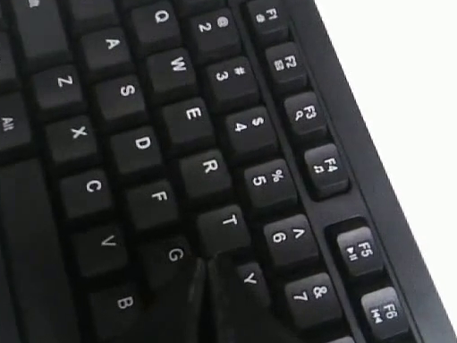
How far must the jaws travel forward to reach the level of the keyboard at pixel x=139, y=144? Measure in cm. approximately 4.2 centimetres
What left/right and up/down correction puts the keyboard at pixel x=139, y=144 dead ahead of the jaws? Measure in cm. 2.2 centimetres left and 3.6 centimetres up
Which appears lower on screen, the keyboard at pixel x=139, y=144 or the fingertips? the fingertips
